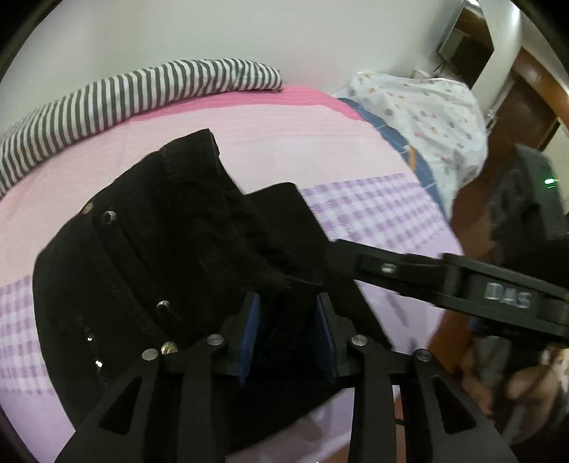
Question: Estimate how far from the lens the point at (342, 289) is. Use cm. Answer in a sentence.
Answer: Measured from the camera, the point at (342, 289) is 18.6 cm away.

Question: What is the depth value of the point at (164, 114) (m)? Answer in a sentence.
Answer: The z-distance from the camera to the point at (164, 114) is 0.301 m.

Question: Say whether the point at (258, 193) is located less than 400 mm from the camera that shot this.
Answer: yes

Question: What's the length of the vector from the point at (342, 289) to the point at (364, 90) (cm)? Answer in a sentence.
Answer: The Euclidean distance from the point at (342, 289) to the point at (364, 90) measures 78.1 cm.

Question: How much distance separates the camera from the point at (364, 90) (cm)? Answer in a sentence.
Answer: The point at (364, 90) has a depth from the camera of 63.5 cm.

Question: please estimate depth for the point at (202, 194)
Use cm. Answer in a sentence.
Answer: Looking through the camera, the point at (202, 194) is about 13.1 cm away.

